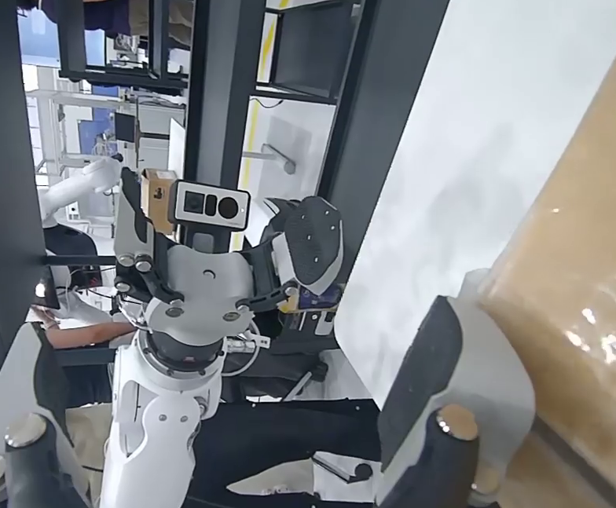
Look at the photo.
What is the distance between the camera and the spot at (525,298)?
10 centimetres
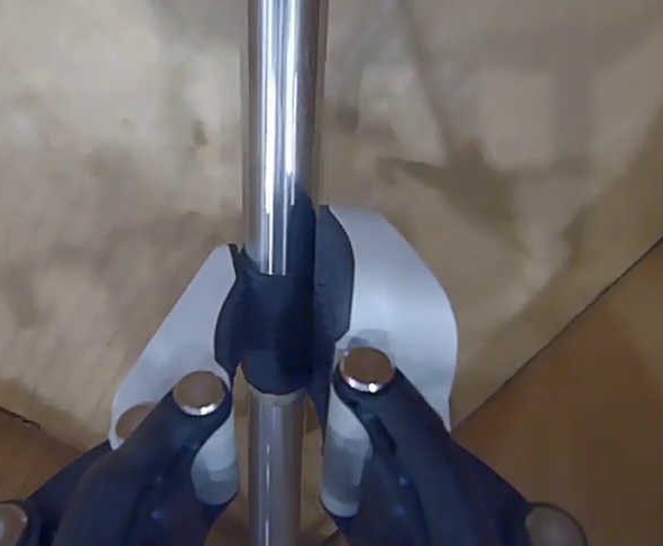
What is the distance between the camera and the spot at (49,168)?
13 centimetres
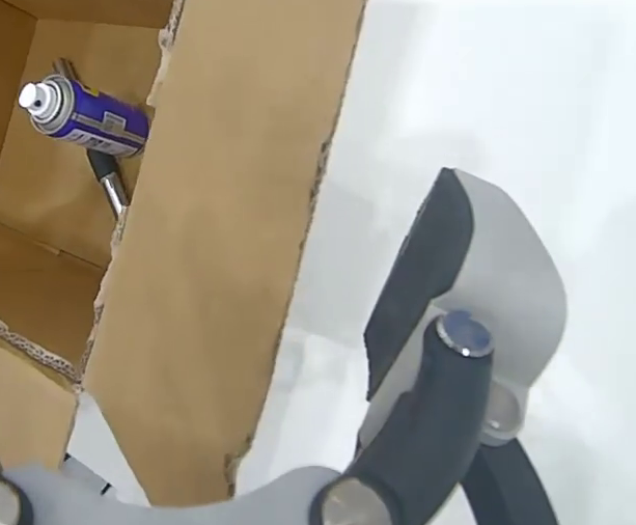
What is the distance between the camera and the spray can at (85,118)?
32 centimetres
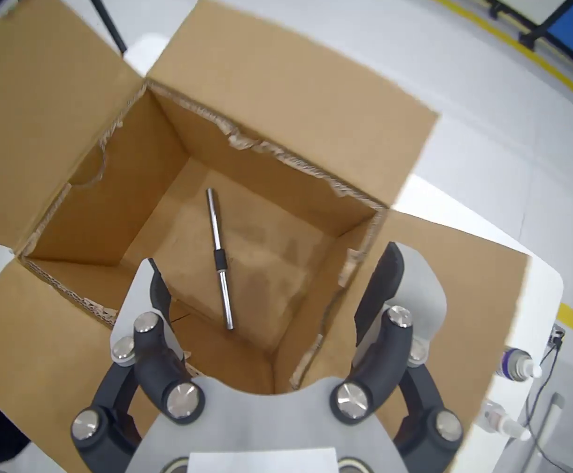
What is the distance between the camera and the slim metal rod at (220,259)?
34 centimetres
